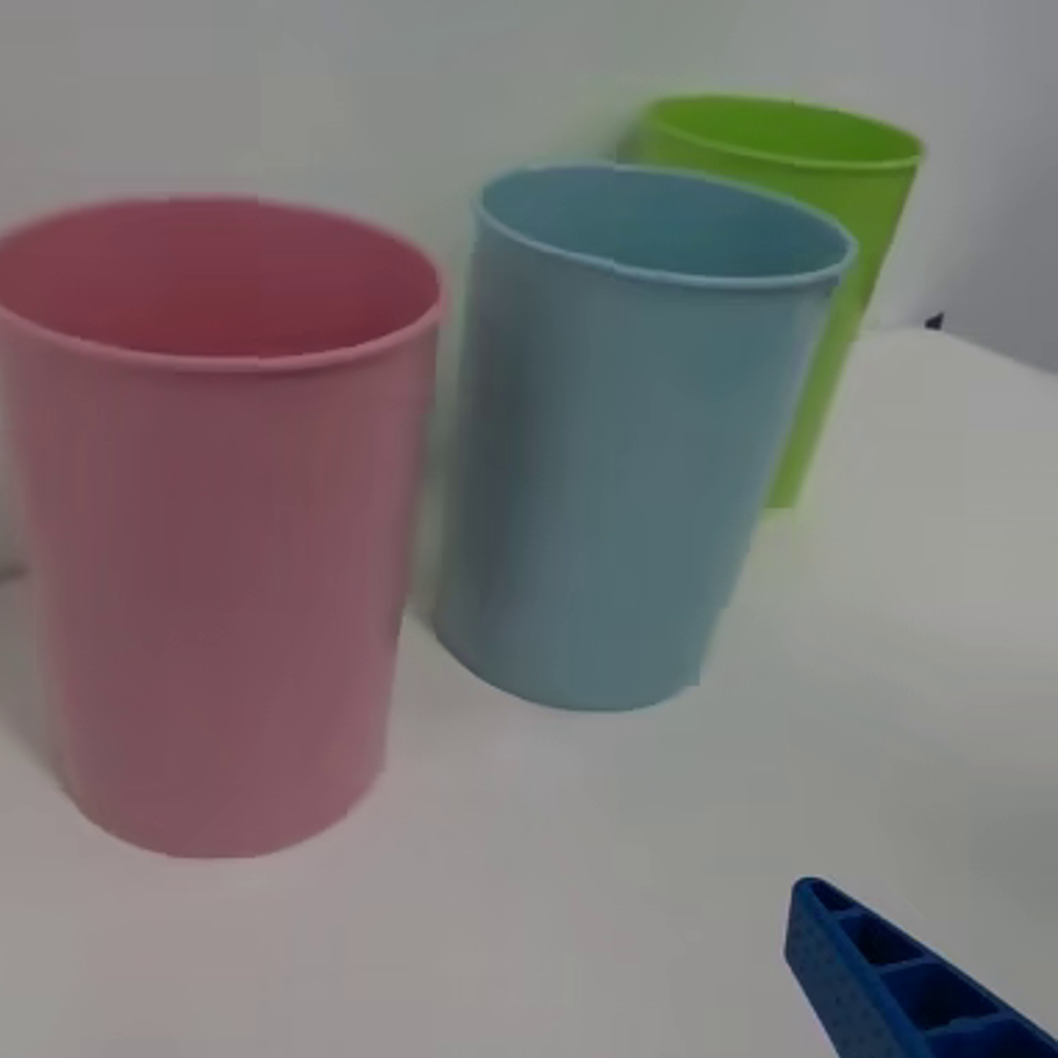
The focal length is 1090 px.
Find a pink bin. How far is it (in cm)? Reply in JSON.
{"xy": [223, 529], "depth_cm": 35.6}
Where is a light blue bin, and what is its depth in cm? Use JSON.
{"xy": [626, 429], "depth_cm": 45.7}
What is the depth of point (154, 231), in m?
0.45
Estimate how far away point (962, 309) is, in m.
1.04
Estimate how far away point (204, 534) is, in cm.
35.7
